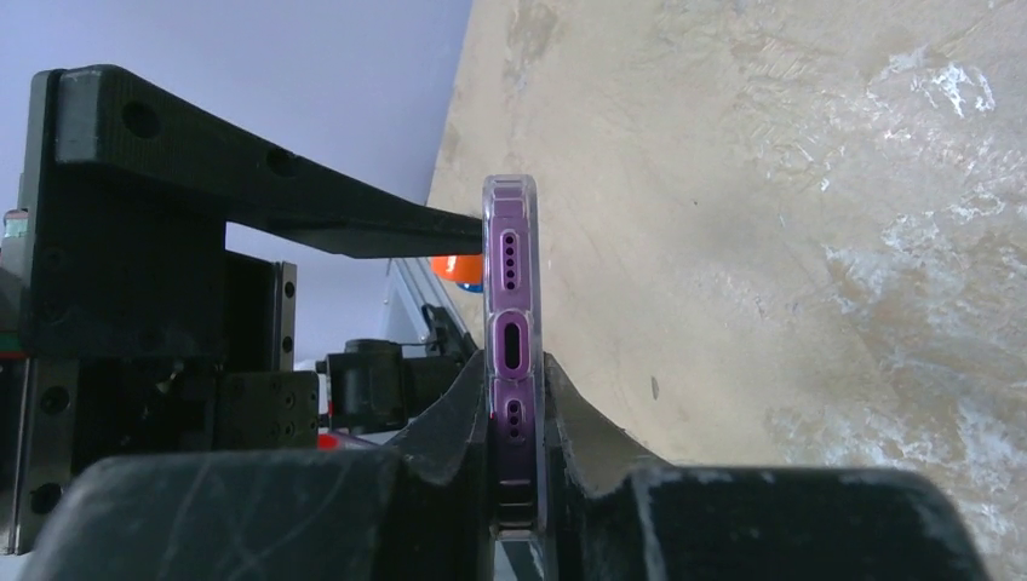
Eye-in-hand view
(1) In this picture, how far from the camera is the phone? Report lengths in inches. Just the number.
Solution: 4.2
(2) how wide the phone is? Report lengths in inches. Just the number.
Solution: 0.5
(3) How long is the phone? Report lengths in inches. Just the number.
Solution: 2.9
